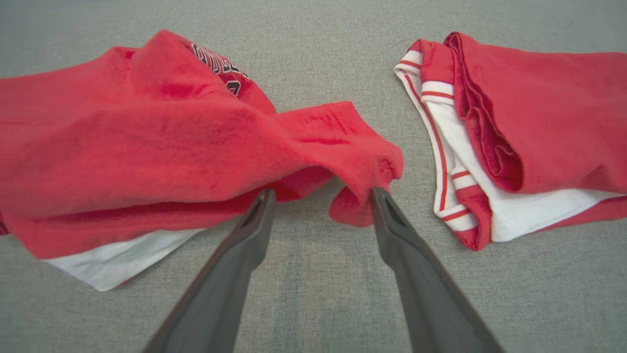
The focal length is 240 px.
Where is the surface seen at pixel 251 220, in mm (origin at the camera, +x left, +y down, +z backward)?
(23, 17, -90)

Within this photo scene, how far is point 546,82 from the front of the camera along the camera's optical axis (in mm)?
200

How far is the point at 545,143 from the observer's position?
156mm

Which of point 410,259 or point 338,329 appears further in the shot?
point 338,329

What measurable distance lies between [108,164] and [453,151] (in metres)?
0.21

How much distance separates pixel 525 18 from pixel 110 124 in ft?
1.48

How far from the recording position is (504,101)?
0.17 metres

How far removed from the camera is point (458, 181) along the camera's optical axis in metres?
0.17

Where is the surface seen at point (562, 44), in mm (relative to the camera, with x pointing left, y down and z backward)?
(-300, -159, -272)

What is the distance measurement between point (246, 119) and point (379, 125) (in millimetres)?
140

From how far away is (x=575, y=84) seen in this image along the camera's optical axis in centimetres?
19.7

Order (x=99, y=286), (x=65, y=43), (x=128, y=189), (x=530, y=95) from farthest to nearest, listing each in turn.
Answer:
(x=65, y=43) > (x=530, y=95) > (x=99, y=286) > (x=128, y=189)

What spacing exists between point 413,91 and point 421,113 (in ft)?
0.08

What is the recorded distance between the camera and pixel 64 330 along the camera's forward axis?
0.15m

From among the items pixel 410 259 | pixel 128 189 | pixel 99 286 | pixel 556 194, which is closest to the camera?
pixel 410 259

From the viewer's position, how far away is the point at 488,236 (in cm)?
15.6

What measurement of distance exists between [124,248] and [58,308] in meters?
0.08

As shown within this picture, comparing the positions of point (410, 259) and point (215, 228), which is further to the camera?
point (215, 228)

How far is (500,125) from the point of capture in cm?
15.9

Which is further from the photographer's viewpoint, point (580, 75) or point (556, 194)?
point (580, 75)

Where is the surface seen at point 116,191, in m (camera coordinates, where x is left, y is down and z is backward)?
(0.085, 0.007, -0.102)

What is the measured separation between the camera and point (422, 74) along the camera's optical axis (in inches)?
7.98

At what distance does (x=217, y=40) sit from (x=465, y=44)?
24.1 centimetres
